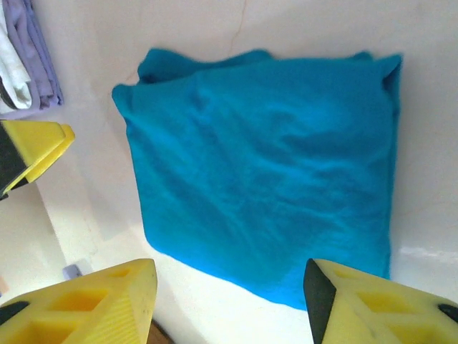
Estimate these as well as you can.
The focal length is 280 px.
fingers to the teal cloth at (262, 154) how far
That's about 104 mm.

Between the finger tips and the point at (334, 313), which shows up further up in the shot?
The finger tips are further up in the shot.

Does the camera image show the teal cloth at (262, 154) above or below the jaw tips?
The teal cloth at (262, 154) appears above the jaw tips in the camera image.

